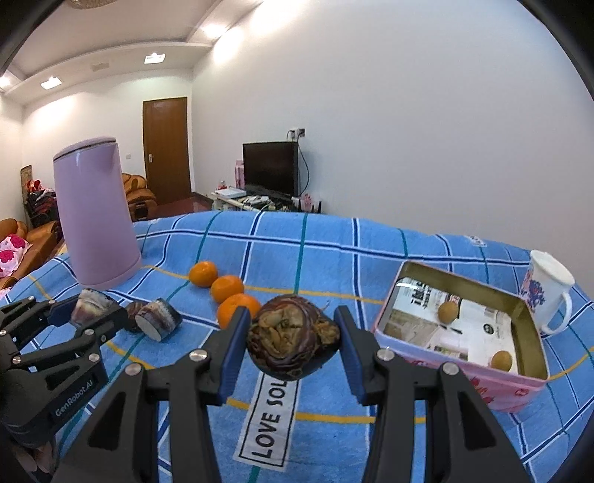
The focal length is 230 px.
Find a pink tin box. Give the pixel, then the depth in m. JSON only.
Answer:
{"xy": [460, 327], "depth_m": 0.208}

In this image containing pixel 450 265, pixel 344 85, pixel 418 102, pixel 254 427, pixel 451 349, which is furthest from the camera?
pixel 344 85

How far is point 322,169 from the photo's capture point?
1.631m

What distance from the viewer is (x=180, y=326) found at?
0.727 ft

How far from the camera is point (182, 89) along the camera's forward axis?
3.199 metres

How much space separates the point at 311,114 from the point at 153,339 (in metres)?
1.805

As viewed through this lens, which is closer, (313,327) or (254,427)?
(313,327)

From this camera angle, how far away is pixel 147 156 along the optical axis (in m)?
3.355

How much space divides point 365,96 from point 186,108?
387.9 cm

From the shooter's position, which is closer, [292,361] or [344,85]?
[292,361]

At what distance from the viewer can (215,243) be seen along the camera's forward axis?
0.340 meters

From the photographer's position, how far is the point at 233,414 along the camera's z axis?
14.0cm

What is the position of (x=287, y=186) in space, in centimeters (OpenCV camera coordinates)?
(-2.0, -54.6, 178.3)

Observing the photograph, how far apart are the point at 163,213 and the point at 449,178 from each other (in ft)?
12.897

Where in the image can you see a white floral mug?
[546,294]

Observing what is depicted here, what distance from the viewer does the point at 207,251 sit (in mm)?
334

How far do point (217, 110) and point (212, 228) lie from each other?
3204 millimetres

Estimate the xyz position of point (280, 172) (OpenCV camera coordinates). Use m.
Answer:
(-0.082, -0.672, 1.799)

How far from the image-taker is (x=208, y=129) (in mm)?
3060
